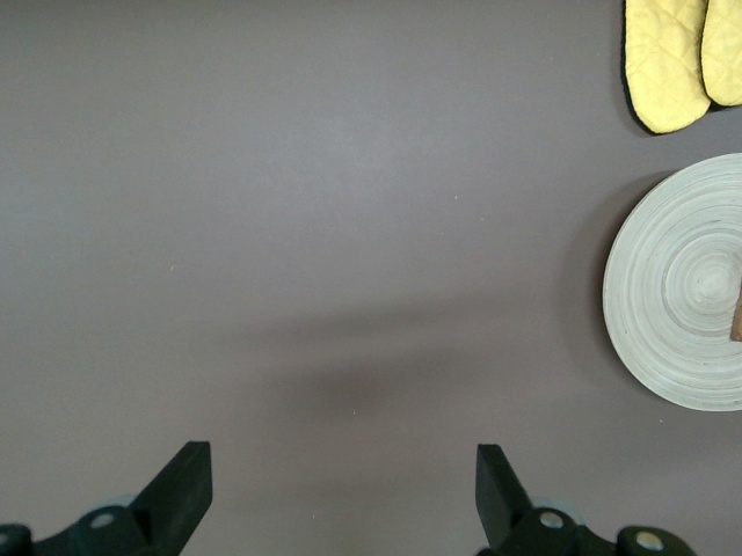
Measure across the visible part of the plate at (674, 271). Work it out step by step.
True size ≈ 26.4 cm
Edges: (672, 176), (672, 401)
Size in pixels = 401 - 176 = 225 px
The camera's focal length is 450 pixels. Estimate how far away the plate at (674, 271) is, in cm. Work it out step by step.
Depth = focal length · true size / size in pixels = 450 · 26.4 / 225 = 52.8 cm
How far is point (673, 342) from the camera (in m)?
0.533
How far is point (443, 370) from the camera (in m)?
0.547
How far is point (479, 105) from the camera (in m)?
0.506
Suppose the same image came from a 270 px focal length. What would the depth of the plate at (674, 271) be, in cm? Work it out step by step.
Depth = focal length · true size / size in pixels = 270 · 26.4 / 225 = 31.7 cm
